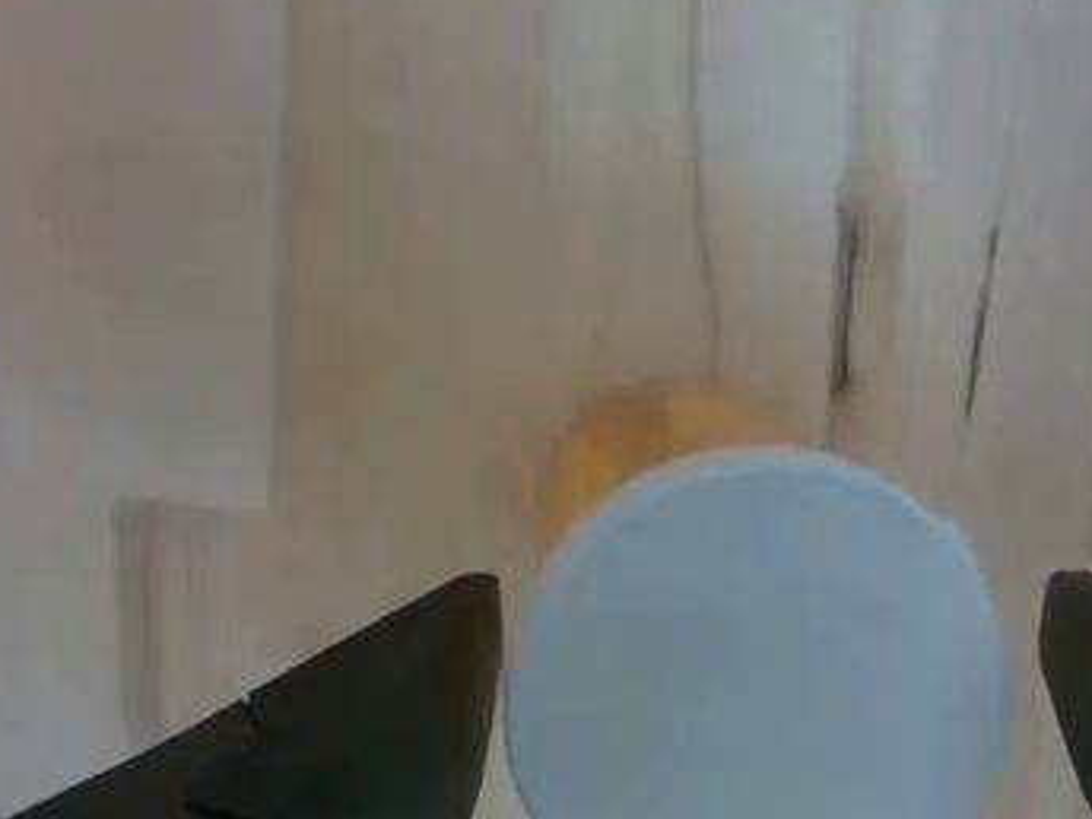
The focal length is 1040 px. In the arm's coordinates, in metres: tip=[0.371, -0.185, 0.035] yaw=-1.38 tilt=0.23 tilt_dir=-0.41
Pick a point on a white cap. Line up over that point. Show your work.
White cap: at (760, 693)
Going straight down, the gripper lands at: (774, 611)
Error right in the picture ~ -0.006 m
Error up in the picture ~ 0.001 m
Picture right, in the arm's axes = (cos(yaw), sin(yaw)) = (cos(-1.38), sin(-1.38)) = (0.190, -0.982)
Picture up, in the arm's axes = (-sin(yaw), cos(yaw)) = (0.982, 0.190)
Move = error right * picture right + error up * picture up = -0.006 * (0.190, -0.982) + 0.001 * (0.982, 0.190) = (0.000, 0.006) m
New position = tip + move = (0.371, -0.185) + (0.000, 0.006) = (0.371, -0.179) m
Distance to move = sqrt(0.000**2 + 0.006**2) = 0.006 m
Lined up to begin with (within 0.02 m)? 0.006 < 0.02, so yes
